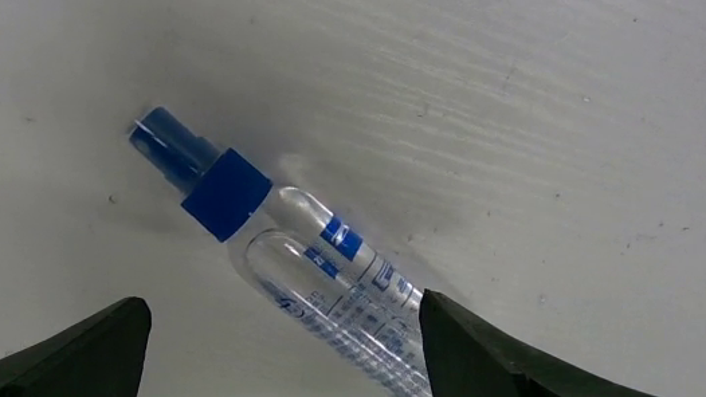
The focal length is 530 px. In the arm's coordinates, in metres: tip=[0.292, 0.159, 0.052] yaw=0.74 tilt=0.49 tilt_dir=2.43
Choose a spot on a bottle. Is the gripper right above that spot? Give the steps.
Bottle: pixel (291, 247)
Where the gripper would land: (285, 295)
Error right in the image ≈ 0.002 m
Error up in the image ≈ 0.014 m
Image right, in the arm's axes = (cos(yaw), sin(yaw)) = (cos(0.74), sin(0.74)) = (0.738, 0.674)
Image up, in the arm's axes = (-sin(yaw), cos(yaw)) = (-0.674, 0.738)
Move = error right * image right + error up * image up = 0.002 * (0.738, 0.674) + 0.014 * (-0.674, 0.738) = (-0.008, 0.012) m
Goal = tip + move = (0.292, 0.159) + (-0.008, 0.012) = (0.284, 0.171) m
Length of the move = sqrt((-0.008)^2 + 0.012^2) = 0.014 m
Lined up (within 0.02 m)? 0.014 < 0.02, so yes
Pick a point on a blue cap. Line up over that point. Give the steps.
Blue cap: pixel (223, 187)
Where the gripper would land: (285, 295)
Error right in the image ≈ -0.016 m
Error up in the image ≈ 0.033 m
Image right, in the arm's axes = (cos(yaw), sin(yaw)) = (cos(0.74), sin(0.74)) = (0.738, 0.674)
Image up, in the arm's axes = (-sin(yaw), cos(yaw)) = (-0.674, 0.738)
Move = error right * image right + error up * image up = -0.016 * (0.738, 0.674) + 0.033 * (-0.674, 0.738) = (-0.034, 0.014) m
Goal = tip + move = (0.292, 0.159) + (-0.034, 0.014) = (0.258, 0.173) m
Length of the move = sqrt((-0.034)^2 + 0.014^2) = 0.037 m
Lined up already (within 0.02 m)? 0.037 >= 0.02, so no
